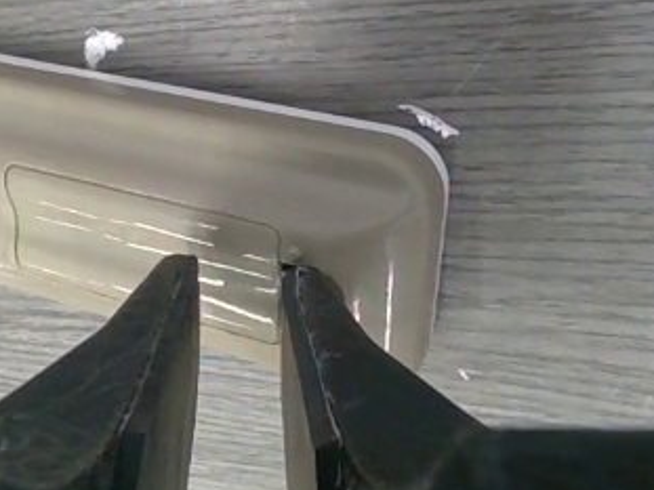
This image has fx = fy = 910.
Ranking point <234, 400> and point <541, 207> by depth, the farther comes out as point <234, 400>.
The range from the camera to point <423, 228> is 147mm.
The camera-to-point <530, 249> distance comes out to 158mm.
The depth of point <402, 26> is 146mm.
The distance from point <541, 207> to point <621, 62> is 28mm.
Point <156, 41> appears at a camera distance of 164mm.
